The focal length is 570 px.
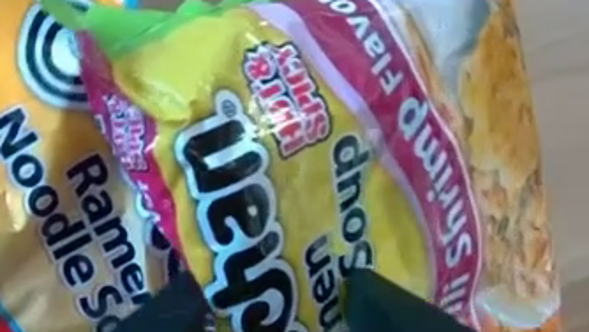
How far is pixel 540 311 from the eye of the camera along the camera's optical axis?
0.142m

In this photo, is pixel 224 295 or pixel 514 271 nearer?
pixel 224 295

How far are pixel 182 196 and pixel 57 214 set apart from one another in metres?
0.038

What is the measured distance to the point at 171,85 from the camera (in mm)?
88

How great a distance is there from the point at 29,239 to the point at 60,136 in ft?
0.072

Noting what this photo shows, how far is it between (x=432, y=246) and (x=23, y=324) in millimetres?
84

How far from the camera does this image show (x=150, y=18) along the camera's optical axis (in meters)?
0.099

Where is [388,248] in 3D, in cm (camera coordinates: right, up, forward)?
(1.7, -1.5, 10.8)

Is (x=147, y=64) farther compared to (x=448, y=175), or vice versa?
(x=448, y=175)

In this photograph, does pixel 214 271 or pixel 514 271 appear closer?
pixel 214 271

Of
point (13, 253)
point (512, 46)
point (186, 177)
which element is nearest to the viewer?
point (186, 177)

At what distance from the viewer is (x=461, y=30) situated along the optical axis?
118mm

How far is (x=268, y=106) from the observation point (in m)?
0.093

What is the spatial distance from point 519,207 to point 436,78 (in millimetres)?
41

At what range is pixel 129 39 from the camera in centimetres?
9.4

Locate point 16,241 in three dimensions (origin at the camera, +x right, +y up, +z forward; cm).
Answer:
(-5.5, -1.5, 10.8)

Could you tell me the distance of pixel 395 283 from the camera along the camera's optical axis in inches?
4.31

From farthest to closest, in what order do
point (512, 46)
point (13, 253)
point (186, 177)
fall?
1. point (512, 46)
2. point (13, 253)
3. point (186, 177)

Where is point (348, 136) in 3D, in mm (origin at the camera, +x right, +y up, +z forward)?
(9, 5, 100)

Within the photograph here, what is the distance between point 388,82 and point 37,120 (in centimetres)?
6.5

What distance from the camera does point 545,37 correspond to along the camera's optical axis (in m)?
0.182

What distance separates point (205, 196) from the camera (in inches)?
3.44
